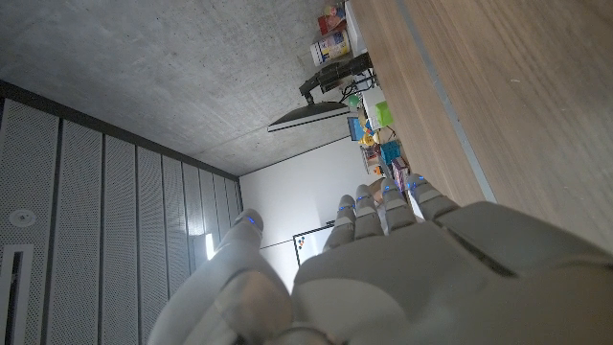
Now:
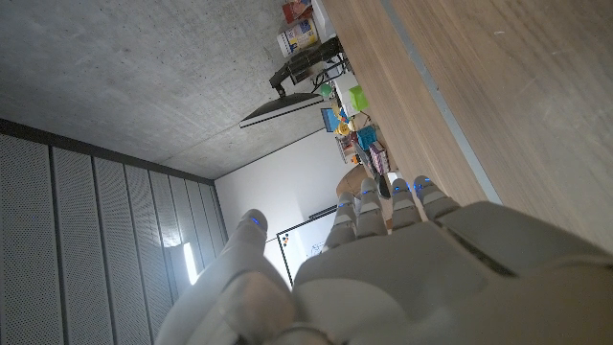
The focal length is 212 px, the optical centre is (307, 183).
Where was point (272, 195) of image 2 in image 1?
[293, 196]
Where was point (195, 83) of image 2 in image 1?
[231, 86]
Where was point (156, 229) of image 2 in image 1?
[183, 218]
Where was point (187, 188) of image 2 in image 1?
[214, 182]
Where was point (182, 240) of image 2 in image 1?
[205, 230]
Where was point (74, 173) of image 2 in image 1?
[120, 159]
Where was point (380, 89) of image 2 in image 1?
[405, 110]
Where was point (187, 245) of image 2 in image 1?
[209, 236]
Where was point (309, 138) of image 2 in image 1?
[334, 145]
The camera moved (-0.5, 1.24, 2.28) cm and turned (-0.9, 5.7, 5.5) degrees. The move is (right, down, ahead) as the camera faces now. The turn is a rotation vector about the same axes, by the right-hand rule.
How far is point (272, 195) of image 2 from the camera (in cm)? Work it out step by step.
In image 1: (293, 196)
Lens distortion: small
Corrected for the turn = (293, 196) rotated by (0.9, -5.7, -5.5) degrees = (273, 195)
Disparity in x = 273 - 272 = 1 px, too small to triangulate
Depth by eye ≈ 233.4 cm
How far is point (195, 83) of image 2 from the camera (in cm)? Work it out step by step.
In image 1: (231, 86)
Lens distortion: small, but non-square pixels can throw off triangulation
Depth by eye ≈ 126.3 cm
